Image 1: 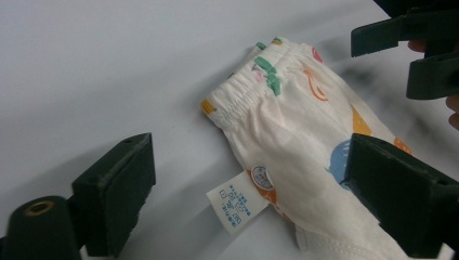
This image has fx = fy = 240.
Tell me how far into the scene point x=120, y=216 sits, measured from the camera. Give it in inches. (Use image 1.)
2.6
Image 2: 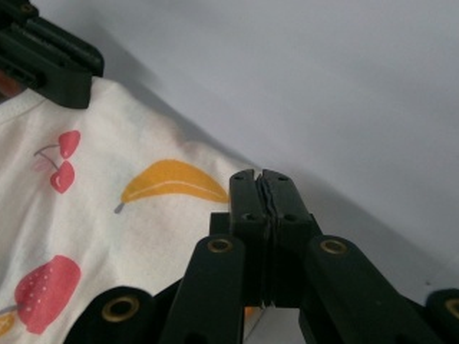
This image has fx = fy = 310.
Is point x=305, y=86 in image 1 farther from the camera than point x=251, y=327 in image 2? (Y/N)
Y
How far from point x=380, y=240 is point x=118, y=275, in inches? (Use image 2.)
3.7
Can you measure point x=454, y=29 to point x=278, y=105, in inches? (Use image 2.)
2.9
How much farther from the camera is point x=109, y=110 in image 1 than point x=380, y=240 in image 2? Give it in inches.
0.8
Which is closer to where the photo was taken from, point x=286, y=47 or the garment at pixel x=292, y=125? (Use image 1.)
garment at pixel x=292, y=125
